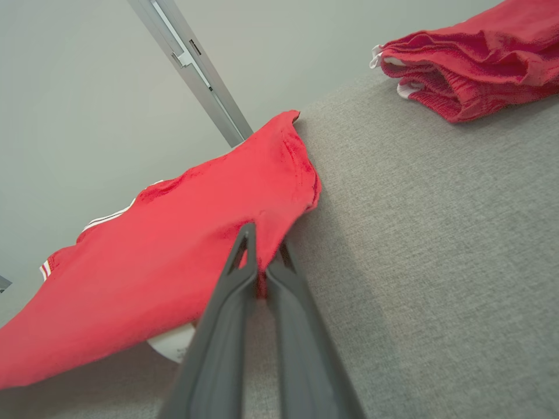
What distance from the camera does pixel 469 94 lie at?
19.3 cm

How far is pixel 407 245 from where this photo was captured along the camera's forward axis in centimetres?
17.4

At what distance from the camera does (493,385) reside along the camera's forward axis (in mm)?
120

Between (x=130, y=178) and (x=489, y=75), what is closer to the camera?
(x=489, y=75)

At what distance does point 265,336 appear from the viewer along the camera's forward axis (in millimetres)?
169

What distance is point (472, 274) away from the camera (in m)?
0.149

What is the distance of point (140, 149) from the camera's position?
65.9 cm

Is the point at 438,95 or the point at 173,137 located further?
the point at 173,137

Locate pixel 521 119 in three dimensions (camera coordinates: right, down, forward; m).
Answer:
(0.161, -0.060, 0.201)

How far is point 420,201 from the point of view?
191 millimetres

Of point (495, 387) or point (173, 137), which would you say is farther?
point (173, 137)

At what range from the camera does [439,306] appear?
146 millimetres

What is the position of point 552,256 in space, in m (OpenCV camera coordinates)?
(0.126, 0.022, 0.140)

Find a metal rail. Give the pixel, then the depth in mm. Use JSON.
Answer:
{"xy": [193, 64], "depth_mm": 573}

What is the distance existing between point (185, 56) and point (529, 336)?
639mm

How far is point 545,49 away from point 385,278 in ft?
0.581

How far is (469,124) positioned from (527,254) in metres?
0.112

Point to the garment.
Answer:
(205,244)

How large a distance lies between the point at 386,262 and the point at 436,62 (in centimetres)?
14.4
